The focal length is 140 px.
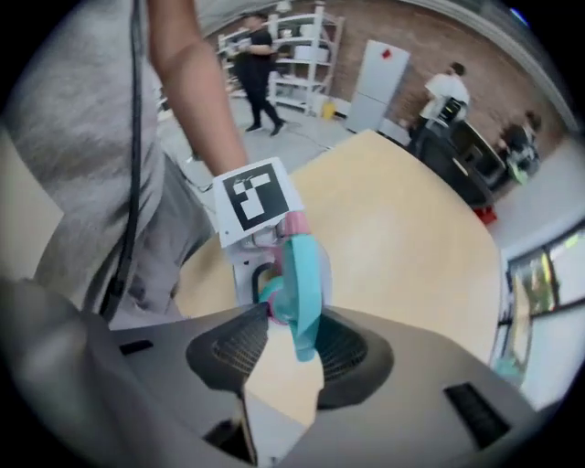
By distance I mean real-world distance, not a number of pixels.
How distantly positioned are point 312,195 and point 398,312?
36.6 cm

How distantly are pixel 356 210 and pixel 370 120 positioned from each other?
2.260 metres

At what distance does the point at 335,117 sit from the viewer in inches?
83.35

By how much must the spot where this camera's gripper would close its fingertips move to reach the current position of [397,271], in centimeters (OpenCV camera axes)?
(26.0, 3.0, 17.8)

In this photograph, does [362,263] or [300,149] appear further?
[300,149]

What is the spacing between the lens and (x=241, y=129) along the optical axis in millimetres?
1865

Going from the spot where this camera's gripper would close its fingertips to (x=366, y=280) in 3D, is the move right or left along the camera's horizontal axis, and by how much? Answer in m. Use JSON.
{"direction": "right", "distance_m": 0.171}

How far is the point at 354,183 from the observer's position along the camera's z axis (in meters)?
0.394

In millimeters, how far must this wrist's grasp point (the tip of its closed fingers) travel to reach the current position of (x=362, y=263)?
252

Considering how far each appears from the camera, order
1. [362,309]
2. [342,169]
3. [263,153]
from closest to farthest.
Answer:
[362,309]
[342,169]
[263,153]

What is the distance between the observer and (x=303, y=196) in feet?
1.221

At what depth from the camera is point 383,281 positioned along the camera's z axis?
0.908ft

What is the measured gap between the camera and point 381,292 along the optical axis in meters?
0.267

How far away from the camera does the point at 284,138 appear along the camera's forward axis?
1744mm

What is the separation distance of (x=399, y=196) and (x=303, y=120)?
2.537m

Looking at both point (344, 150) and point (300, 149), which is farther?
point (300, 149)

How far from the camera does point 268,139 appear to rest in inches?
68.34

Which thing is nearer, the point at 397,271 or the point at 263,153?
the point at 397,271

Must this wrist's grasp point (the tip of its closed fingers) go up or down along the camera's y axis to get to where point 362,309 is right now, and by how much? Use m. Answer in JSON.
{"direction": "down", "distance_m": 0.100}

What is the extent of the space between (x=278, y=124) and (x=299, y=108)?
48.12 inches

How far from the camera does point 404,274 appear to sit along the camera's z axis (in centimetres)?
28.0

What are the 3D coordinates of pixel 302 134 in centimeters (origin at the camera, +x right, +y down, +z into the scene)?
(13.3, -153.1, 179.0)

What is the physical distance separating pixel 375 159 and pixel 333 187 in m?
0.264

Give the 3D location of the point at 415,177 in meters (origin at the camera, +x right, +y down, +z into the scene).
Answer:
(0.493, -0.239, 0.423)

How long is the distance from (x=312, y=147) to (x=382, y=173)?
1576 mm

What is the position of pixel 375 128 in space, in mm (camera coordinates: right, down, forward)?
(1242, -1646, 1589)

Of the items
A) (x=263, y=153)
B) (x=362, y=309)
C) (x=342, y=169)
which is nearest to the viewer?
(x=362, y=309)
